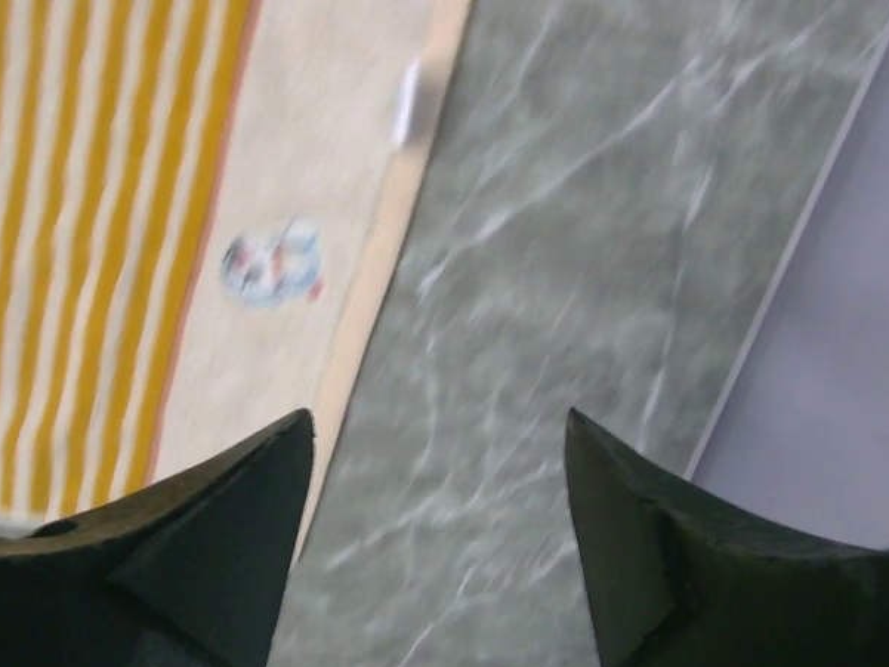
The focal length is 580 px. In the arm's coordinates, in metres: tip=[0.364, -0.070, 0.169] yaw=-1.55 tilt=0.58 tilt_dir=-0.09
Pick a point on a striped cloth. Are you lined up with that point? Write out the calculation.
Striped cloth: at (101, 96)
Spot straight below the gripper: (427, 298)
Offset right in the picture ≈ -0.147 m
Offset up in the picture ≈ 0.097 m
Picture right, in the arm's axes = (cos(yaw), sin(yaw)) = (cos(-1.55), sin(-1.55)) = (0.021, -1.000)
Picture up, in the arm's axes = (-sin(yaw), cos(yaw)) = (1.000, 0.021)
Move = offset right × picture right + offset up × picture up = -0.147 × (0.021, -1.000) + 0.097 × (1.000, 0.021) = (0.094, 0.149) m
New position = tip + move = (0.364, -0.070) + (0.094, 0.149) = (0.458, 0.079) m
Length of the move = √(0.094² + 0.149²) = 0.176 m
Lined up (within 0.02 m)? 0.176 ≥ 0.02, so no
